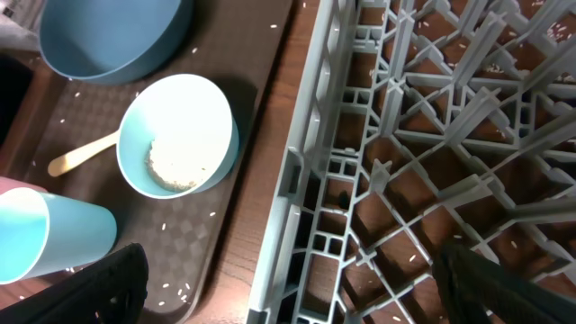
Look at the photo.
For someone behind the camera facing the same way, is the grey pegged dishwasher rack near (507, 99) on their left-hand side? Answer: no
Suppose the arm on whichever side of the frame is closer handles the grey pegged dishwasher rack near (507, 99). Is that the left-side arm? Answer: no
